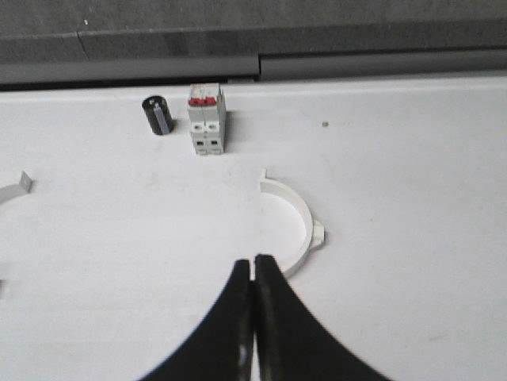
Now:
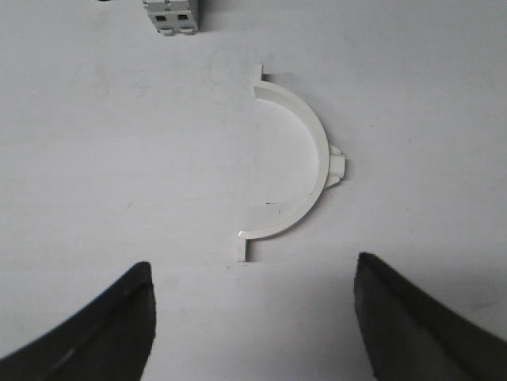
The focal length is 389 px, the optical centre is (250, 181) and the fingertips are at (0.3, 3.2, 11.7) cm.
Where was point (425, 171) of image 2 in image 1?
[384, 241]
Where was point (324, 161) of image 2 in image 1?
[309, 231]
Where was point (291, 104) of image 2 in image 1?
[286, 194]
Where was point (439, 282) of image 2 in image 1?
[400, 318]
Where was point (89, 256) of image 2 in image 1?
[131, 299]
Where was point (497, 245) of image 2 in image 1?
[442, 292]
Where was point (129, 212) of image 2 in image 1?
[165, 267]
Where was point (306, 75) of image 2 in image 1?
[296, 178]
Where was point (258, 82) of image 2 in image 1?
[263, 179]
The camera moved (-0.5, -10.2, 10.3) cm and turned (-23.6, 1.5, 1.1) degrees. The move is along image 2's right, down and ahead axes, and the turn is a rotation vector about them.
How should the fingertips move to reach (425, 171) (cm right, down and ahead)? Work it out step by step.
Match in image 1: (384, 241)
Lens distortion: small
With the camera's turn undone = (384, 241) rotated by (23.6, -1.5, -1.1) degrees = (375, 76)
Disparity in y = 76 - 171 = -95 px
Pixels from centre = 76 - 181 = -105 px
Depth = (focal length × move down - pixels from centre × move ahead) / disparity = (389 × (-10.2) - (-105) × 10.3) / (-95) = (-3967.8 - (-1081.5)) / (-95) = -2886.3 / (-95) = 30.4 cm
Right of the camera ≈ 13.5 cm
Down from the camera ≈ -0.7 cm
From the fingertips = (right, down, depth) - fingertips = (13.5, -0.7, 30.4) - (0.3, 3.2, 11.7) = (13.2, -3.9, 18.7) cm
Would the fingertips close on that exact spot? no
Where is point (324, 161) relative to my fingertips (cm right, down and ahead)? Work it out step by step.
Match in image 1: (309, 231)
Lens distortion: small
With the camera's turn undone = (309, 231) rotated by (23.6, -1.5, -1.1) degrees = (300, 66)
Disparity in y = 66 - 161 = -95 px
Pixels from centre = 66 - 181 = -115 px
Depth = (focal length × move down - pixels from centre × move ahead) / disparity = (389 × (-10.2) - (-115) × 10.3) / (-95) = (-3967.8 - (-1184.5)) / (-95) = -2783.3 / (-95) = 29.3 cm
Right of the camera = (x - centre x) × depth / focal length = (324 - 250) × 29.3 / 389 = 5.6 cm
Down from the camera = (y - centre y) × depth / focal length = (161 - 181) × 29.3 / 389 = -1.5 cm
From the fingertips = (right, down, depth) - fingertips = (5.6, -1.5, 29.3) - (0.3, 3.2, 11.7) = (5.3, -4.7, 17.6) cm
Would the fingertips close on that exact spot? no
